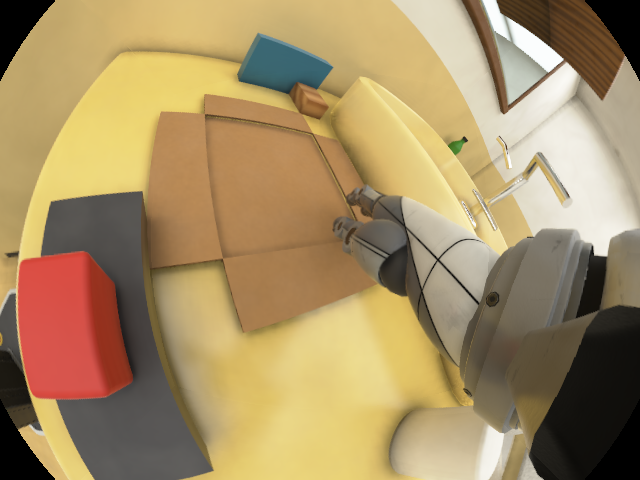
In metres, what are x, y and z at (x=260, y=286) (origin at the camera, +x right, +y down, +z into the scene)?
(-0.048, 0.037, 0.166)

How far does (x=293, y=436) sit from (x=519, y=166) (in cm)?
240.2

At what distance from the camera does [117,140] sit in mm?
140

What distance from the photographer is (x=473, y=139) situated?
3.448 feet

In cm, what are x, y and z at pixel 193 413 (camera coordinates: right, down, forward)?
(-8.7, 11.9, 9.5)

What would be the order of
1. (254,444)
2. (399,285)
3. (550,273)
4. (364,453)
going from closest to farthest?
(550,273) → (399,285) → (254,444) → (364,453)

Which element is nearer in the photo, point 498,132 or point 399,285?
point 399,285

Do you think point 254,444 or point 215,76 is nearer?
point 254,444

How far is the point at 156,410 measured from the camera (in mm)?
62

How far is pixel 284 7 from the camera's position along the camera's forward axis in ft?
0.840

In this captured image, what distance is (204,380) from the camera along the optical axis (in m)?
0.113

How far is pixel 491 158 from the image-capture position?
146.2 centimetres

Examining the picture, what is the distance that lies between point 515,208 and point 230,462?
237.2 cm

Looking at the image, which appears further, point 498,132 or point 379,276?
point 498,132

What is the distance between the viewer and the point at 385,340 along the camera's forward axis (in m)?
0.222

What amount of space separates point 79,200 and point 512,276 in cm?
21.4

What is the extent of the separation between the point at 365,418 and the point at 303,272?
6.47 inches

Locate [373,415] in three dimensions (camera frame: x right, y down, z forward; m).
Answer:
(0.055, 0.181, 0.165)

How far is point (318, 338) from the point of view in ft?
0.592

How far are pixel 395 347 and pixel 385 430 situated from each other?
10.3 centimetres

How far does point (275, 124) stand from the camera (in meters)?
0.286

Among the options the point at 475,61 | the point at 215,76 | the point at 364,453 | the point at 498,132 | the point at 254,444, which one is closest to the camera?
the point at 254,444

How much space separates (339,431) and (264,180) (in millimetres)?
269
